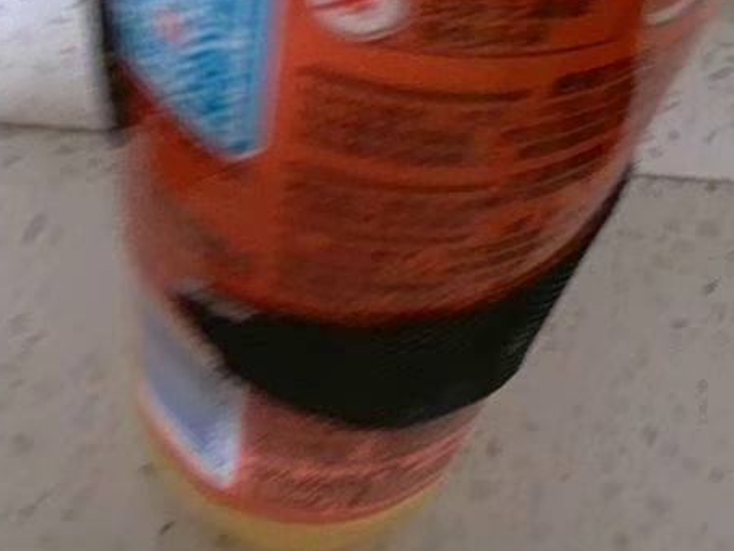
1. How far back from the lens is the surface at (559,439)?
19.1 cm
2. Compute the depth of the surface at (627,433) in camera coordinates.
19.4 cm
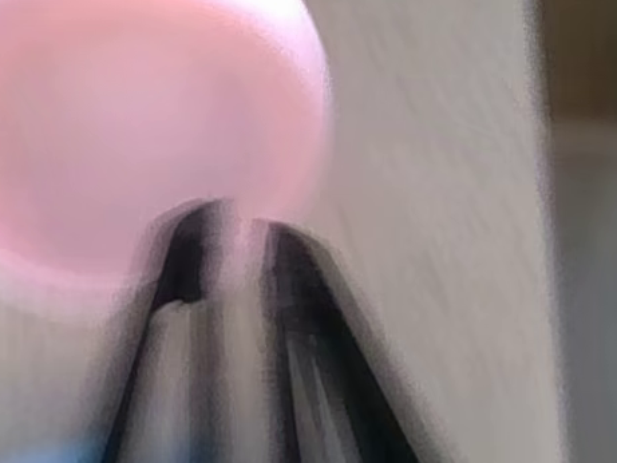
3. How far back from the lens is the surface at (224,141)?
27.4 cm
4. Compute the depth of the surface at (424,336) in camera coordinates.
28.2 cm
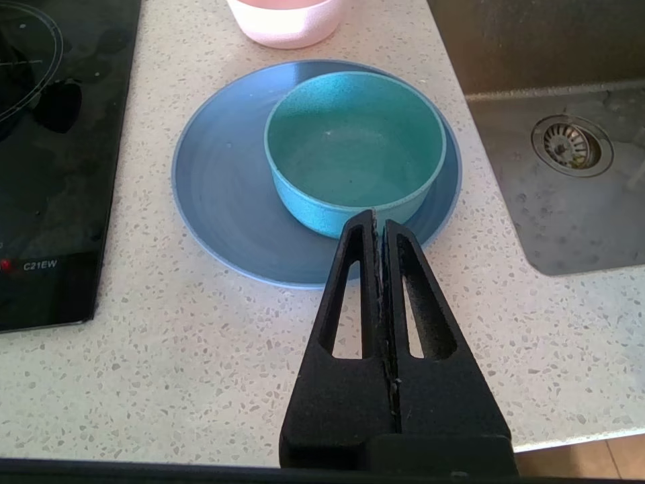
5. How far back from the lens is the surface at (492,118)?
64.4 cm
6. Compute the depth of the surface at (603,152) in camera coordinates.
61.2 cm
